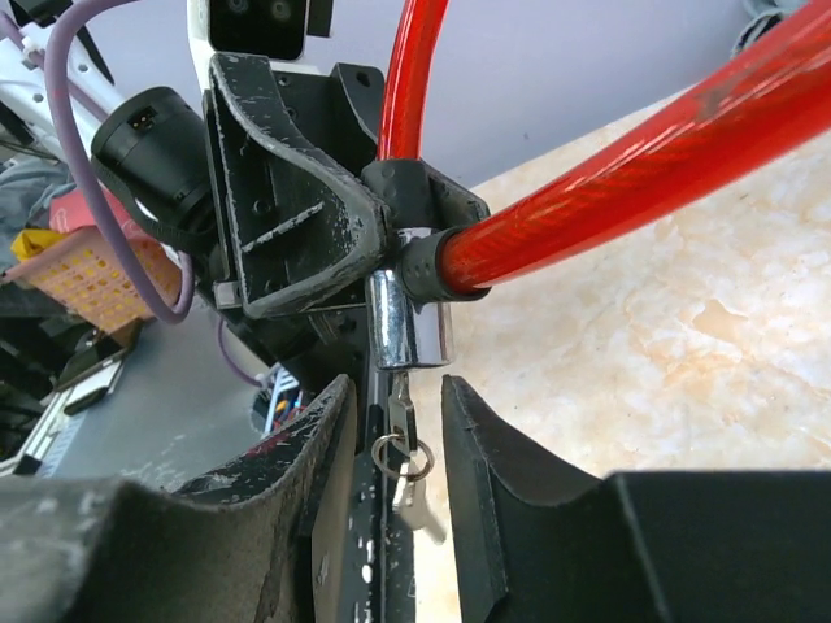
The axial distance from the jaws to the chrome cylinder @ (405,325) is 0.6 centimetres.
